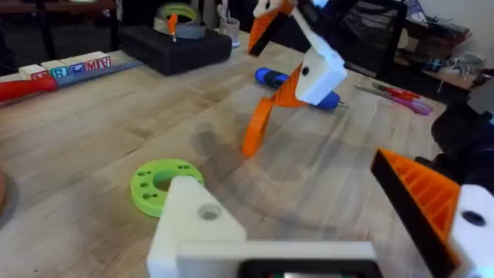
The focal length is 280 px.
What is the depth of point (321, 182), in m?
0.43
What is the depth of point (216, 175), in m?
0.40
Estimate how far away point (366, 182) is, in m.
0.46
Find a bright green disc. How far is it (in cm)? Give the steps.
Pixel: (153, 176)
Endpoints: (134, 203), (188, 164)
Size in the image = √((188 - 134)² + (203 - 164)²) = 67 px
Real size ≈ 8.6 cm
Distance = focal length × real size / size in the image = 280 × 8.6 / 67 = 35.9 cm
